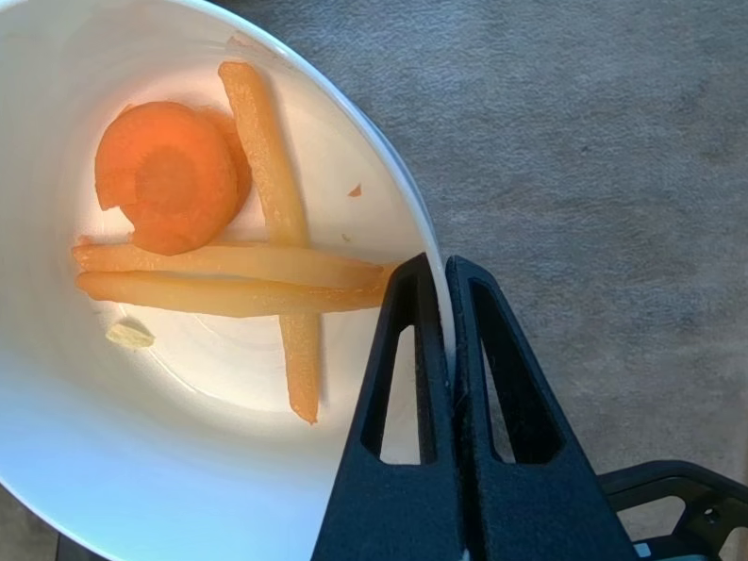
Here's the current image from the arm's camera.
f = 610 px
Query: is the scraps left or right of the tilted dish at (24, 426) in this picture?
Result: right
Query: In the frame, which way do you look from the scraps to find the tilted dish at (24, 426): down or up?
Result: down
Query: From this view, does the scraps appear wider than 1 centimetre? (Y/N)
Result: Y
